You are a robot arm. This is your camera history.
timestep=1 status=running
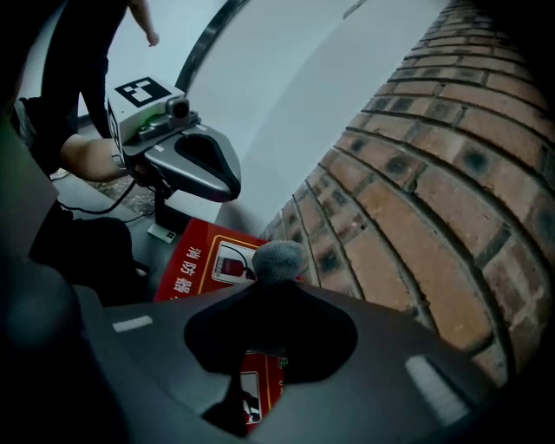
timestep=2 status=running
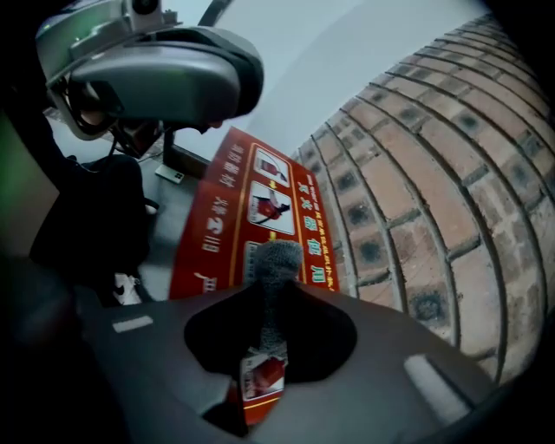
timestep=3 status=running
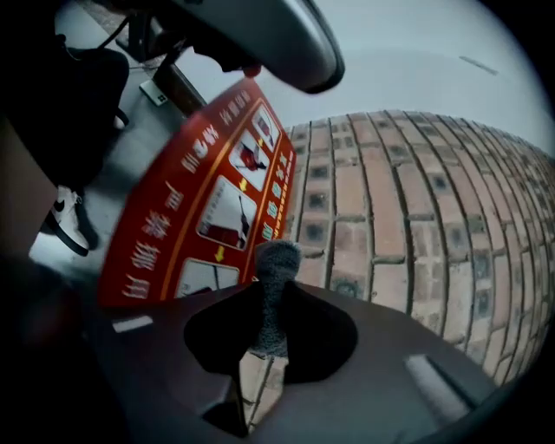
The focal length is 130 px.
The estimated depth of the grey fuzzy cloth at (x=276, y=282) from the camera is 9.5cm.
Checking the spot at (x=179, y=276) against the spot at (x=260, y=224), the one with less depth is the spot at (x=179, y=276).
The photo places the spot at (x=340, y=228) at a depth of 19.6cm.
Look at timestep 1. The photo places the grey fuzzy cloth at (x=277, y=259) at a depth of 10.0cm.
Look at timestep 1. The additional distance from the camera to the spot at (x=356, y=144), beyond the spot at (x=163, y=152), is 12.9cm.
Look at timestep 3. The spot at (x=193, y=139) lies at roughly 9.1cm from the camera.
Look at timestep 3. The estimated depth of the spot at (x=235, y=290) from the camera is 8.0cm.
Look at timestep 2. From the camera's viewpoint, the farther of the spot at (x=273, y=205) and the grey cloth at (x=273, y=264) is the spot at (x=273, y=205).
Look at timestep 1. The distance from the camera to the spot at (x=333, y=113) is 26.5cm.
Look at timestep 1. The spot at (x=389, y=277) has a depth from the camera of 11.0cm.
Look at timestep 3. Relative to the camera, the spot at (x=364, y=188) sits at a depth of 20.3cm.
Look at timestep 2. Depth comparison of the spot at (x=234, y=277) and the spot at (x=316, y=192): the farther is the spot at (x=316, y=192).
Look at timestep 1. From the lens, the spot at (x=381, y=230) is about 14.0cm away.
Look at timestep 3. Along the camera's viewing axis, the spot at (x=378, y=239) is 16.2cm out.
